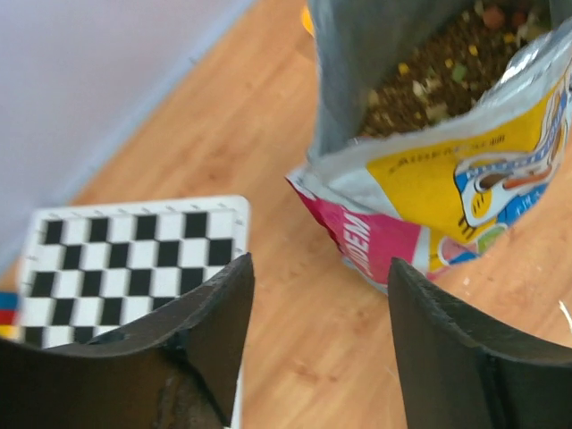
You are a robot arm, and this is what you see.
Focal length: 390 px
Distance from the fingertips to the bag located at <416, 196>: 3 inches.
